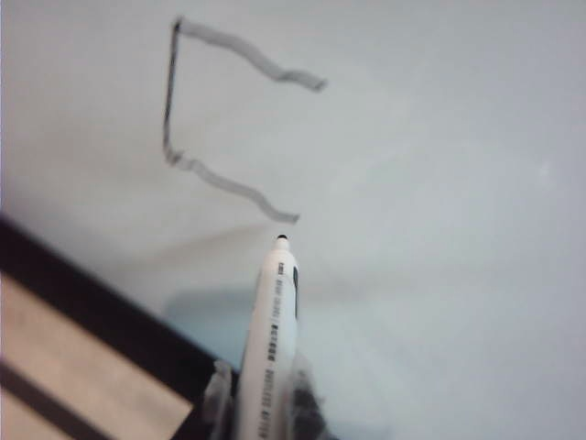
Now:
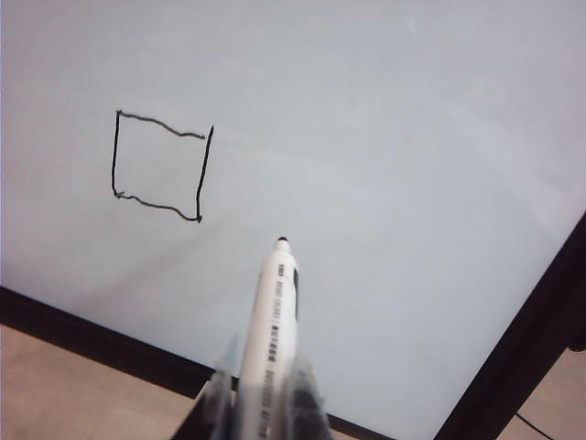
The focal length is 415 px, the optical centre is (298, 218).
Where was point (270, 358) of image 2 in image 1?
moved
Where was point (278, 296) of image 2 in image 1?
moved
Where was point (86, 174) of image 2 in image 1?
[129, 122]
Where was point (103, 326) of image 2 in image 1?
[151, 319]
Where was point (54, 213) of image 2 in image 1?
[90, 169]
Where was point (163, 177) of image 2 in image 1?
[240, 145]
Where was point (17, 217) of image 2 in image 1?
[47, 166]
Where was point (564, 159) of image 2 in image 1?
out of view
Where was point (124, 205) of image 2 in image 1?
[179, 177]
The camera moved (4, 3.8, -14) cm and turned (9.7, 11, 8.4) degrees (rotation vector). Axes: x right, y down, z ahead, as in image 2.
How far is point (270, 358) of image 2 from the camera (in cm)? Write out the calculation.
In image 1: it moved, so can't triangulate
Estimated depth ~ 10.1 cm
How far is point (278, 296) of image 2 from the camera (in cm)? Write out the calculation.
In image 1: it moved, so can't triangulate
Estimated depth ~ 12.6 cm
